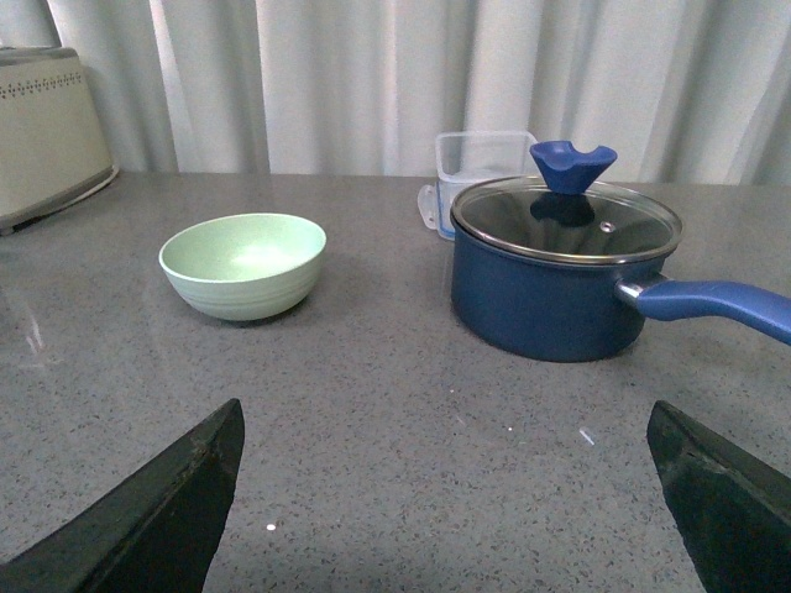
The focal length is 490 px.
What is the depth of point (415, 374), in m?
0.347
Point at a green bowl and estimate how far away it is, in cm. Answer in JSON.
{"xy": [242, 266], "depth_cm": 46.1}
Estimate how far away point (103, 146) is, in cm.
70.1
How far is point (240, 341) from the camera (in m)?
0.381
